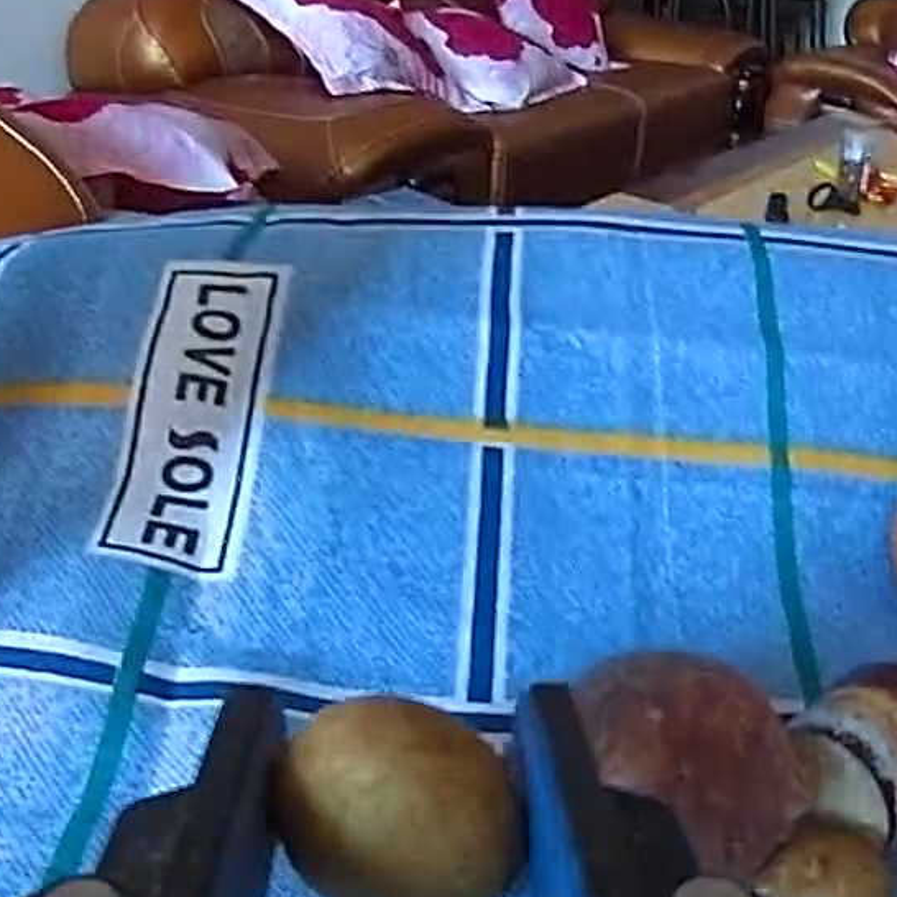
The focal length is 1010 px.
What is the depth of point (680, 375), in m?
0.269
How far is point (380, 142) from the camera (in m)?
1.855
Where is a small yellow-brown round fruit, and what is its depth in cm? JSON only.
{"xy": [391, 802], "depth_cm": 9.9}
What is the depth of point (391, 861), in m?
0.098
